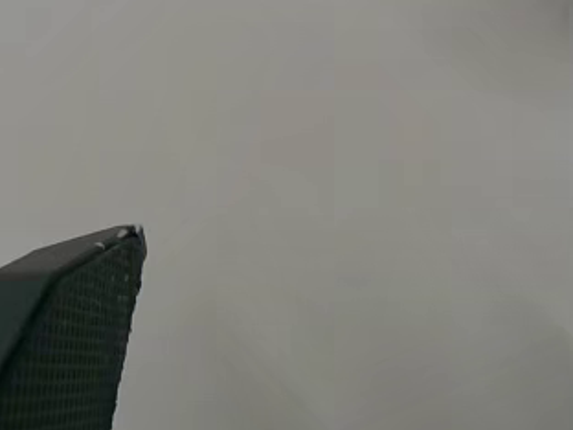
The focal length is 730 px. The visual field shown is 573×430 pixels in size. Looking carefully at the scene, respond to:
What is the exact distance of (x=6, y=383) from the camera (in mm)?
65

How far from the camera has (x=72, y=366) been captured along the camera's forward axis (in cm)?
7.9

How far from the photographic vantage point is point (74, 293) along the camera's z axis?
3.15 inches

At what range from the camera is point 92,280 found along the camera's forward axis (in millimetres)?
86
